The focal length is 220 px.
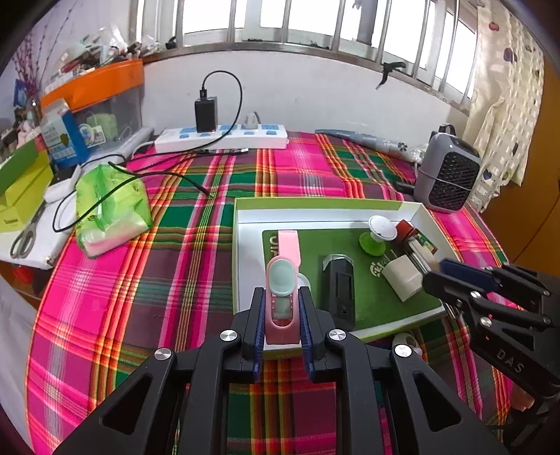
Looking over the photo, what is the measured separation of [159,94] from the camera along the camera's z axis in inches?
17.35

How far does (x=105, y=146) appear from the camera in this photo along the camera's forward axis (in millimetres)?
360

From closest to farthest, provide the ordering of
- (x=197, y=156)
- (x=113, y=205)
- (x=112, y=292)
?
1. (x=112, y=292)
2. (x=113, y=205)
3. (x=197, y=156)

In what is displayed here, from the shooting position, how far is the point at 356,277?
20.1cm

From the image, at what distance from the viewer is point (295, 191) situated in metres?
0.286

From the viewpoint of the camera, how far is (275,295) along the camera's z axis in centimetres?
11.5

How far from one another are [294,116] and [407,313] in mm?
568

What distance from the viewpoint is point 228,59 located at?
1.336 feet

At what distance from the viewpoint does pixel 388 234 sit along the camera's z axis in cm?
20.0

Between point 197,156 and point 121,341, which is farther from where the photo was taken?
point 197,156

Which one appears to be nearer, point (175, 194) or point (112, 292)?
point (112, 292)

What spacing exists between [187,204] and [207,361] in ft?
0.749

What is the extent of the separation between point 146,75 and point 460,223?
2.737 ft

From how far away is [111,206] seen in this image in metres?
0.180

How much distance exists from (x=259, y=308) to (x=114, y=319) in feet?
0.504

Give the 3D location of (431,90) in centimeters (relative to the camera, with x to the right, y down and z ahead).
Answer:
(51.2, -49.6, 45.9)

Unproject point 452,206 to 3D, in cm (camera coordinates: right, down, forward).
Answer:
(29.8, -5.5, 28.0)

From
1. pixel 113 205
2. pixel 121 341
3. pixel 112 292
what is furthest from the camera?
pixel 113 205

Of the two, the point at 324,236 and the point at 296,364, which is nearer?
the point at 296,364

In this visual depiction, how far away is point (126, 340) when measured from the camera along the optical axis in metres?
0.135

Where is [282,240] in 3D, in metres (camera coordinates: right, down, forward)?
(0.003, 0.002, 0.193)

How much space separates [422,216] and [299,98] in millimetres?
467

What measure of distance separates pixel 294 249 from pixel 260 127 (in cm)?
31.1
